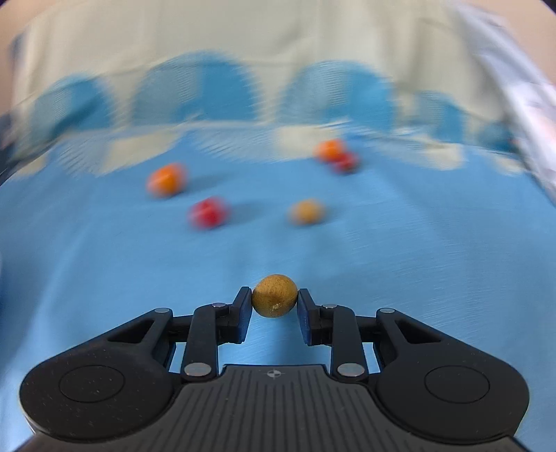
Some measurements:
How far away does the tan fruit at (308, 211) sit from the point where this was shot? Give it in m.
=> Somewhere near 0.26 m.
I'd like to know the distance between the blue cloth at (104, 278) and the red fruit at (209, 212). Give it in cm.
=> The distance is about 12 cm.
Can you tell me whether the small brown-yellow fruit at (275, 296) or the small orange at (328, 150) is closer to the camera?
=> Closer: the small brown-yellow fruit
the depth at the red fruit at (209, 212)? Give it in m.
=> Close to 0.25 m.
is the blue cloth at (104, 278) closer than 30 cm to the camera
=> yep
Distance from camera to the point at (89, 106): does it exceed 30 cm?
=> yep
